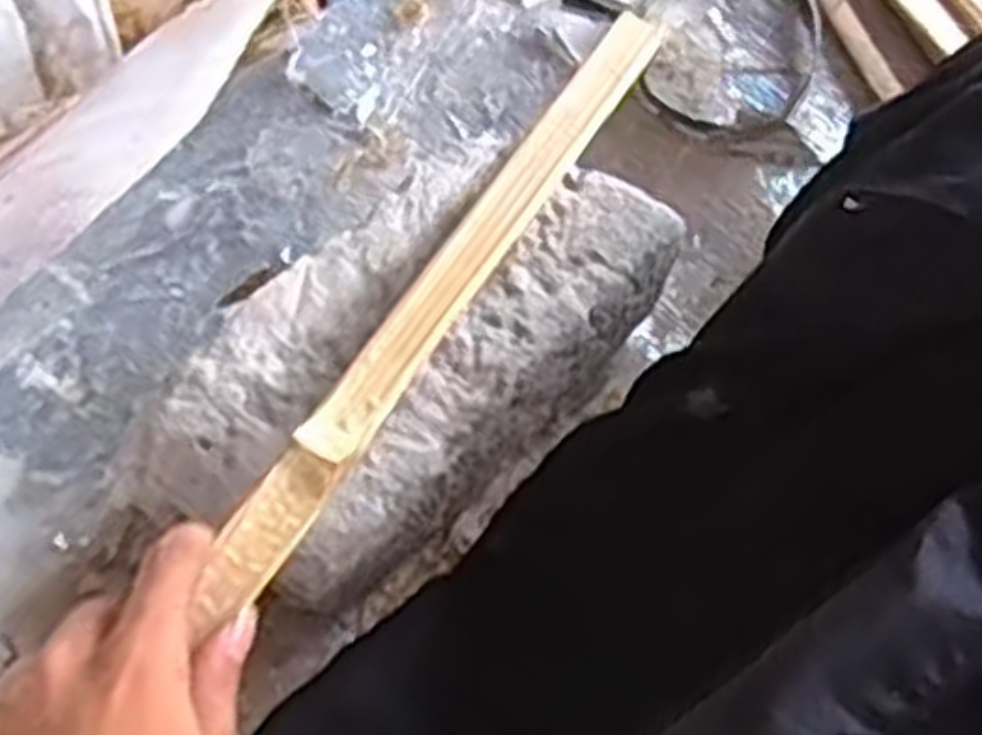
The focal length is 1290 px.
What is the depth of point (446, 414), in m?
0.54
